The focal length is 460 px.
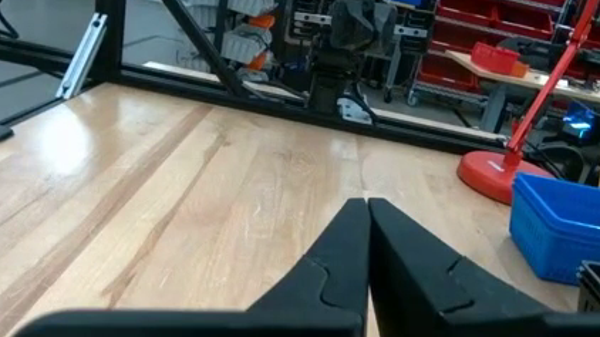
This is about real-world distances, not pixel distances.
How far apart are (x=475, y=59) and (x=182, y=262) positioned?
7.867 feet

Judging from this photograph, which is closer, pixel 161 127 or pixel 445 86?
pixel 161 127

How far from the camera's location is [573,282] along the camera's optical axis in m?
0.442

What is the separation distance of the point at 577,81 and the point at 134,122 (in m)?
2.714

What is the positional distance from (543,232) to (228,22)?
2551 millimetres

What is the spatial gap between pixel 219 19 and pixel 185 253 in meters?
2.459

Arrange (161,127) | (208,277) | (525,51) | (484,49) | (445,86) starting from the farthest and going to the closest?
(445,86) → (525,51) → (484,49) → (161,127) → (208,277)

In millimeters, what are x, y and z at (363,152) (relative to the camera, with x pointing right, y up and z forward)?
(94, 24, 677)

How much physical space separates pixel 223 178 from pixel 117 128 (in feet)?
0.564

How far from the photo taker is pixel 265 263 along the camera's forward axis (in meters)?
0.396

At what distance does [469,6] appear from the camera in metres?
3.771

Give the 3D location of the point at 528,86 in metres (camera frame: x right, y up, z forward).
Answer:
(1.153, 0.416, 2.240)

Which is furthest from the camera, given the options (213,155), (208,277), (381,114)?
(381,114)

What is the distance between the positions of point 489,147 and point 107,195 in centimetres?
60.7

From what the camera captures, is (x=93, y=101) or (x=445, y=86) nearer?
(x=93, y=101)

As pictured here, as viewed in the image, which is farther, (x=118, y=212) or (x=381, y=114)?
(x=381, y=114)

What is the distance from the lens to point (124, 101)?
27.04 inches

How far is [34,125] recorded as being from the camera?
0.554 metres

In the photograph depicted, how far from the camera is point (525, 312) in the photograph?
0.182ft

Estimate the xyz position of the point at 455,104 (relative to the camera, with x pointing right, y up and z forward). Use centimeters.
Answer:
(142.8, 58.8, 411.9)

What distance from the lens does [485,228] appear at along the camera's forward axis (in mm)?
530

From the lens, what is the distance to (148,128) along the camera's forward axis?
0.608m

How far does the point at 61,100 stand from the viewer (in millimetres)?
646
